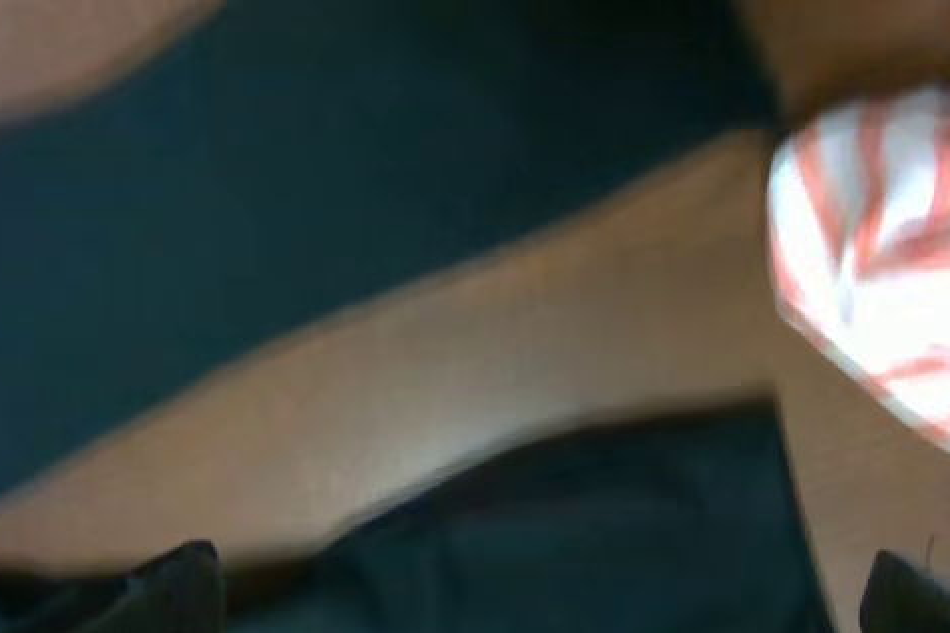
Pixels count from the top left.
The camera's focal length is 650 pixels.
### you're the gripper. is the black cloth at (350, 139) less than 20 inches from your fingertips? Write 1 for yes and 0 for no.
1

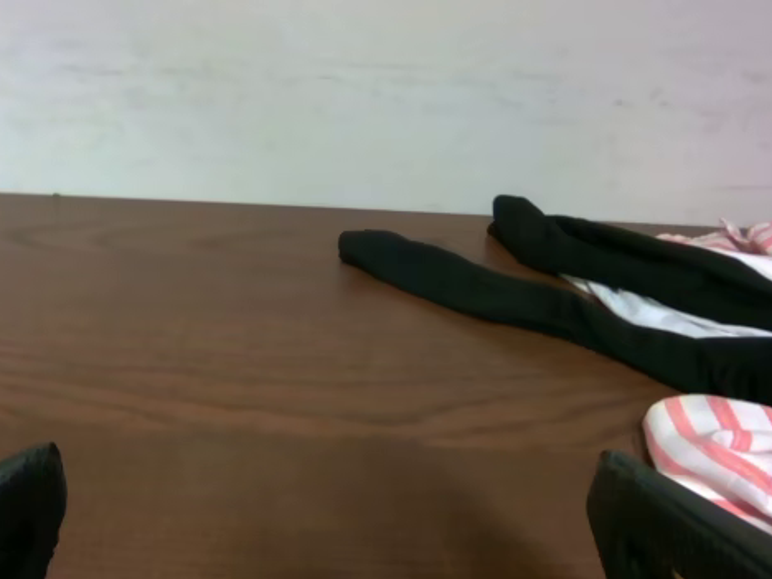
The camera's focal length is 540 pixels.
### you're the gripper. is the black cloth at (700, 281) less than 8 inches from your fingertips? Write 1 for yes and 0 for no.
0

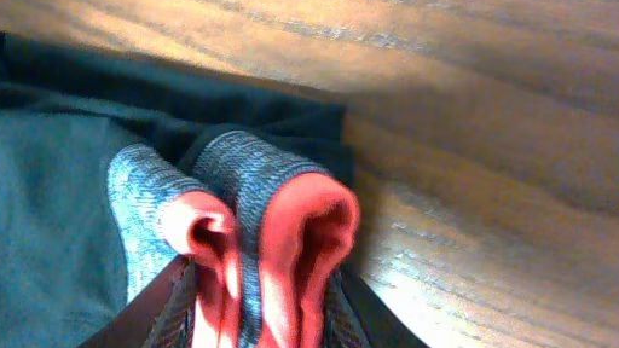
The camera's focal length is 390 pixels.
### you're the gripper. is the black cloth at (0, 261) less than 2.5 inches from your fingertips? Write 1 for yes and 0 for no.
0

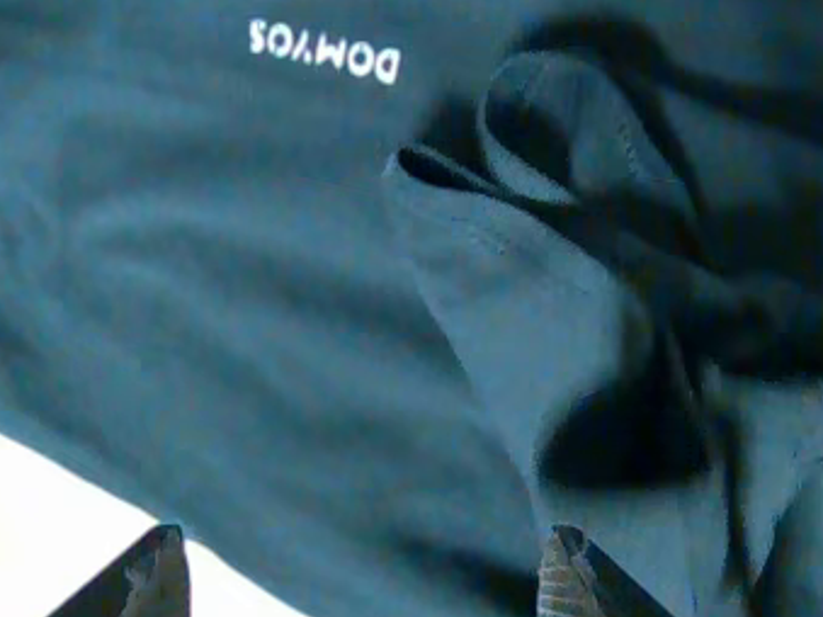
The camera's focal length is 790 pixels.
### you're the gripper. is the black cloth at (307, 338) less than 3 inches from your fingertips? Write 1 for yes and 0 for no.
0

